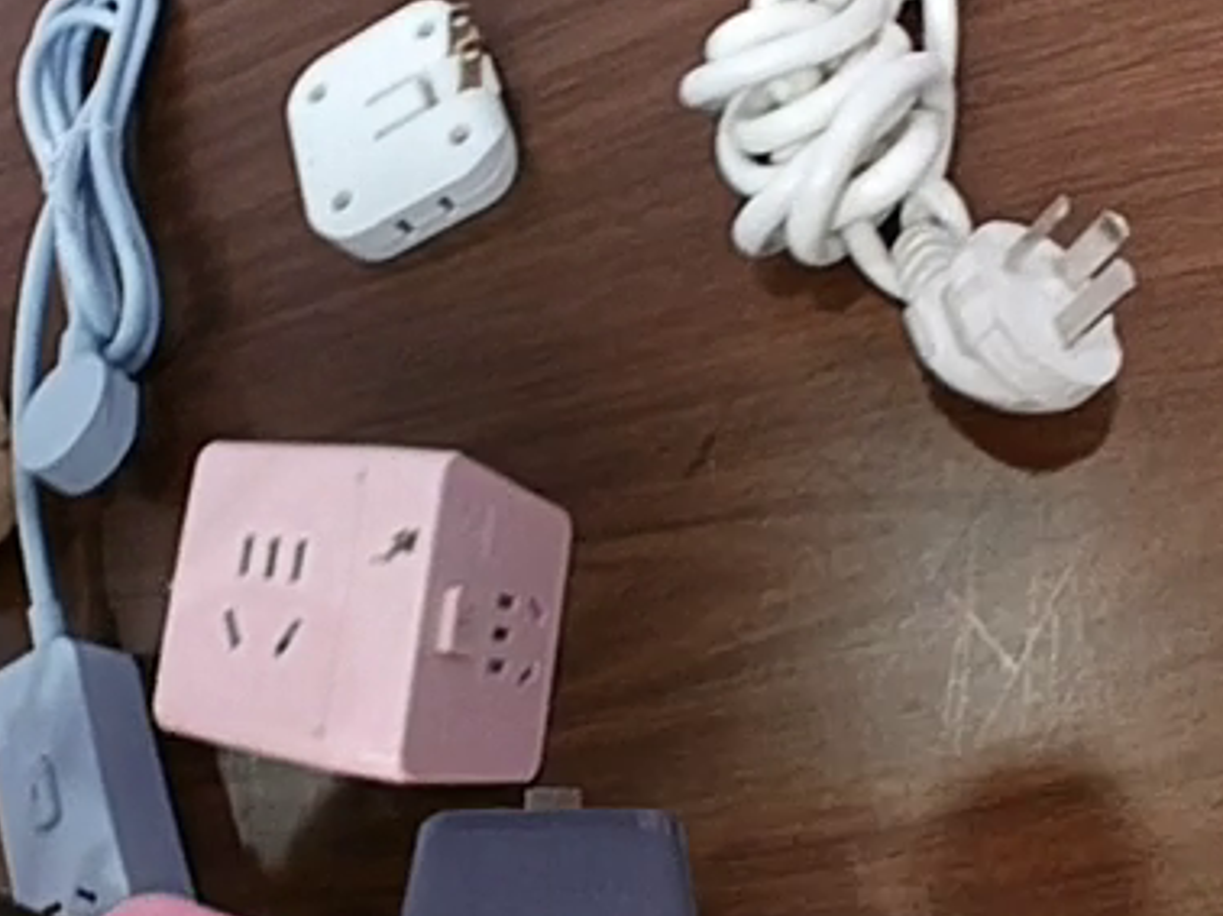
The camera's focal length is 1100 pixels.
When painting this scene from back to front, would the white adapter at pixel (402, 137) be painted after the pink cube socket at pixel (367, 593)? no
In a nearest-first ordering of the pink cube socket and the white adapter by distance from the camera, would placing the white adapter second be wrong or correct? correct
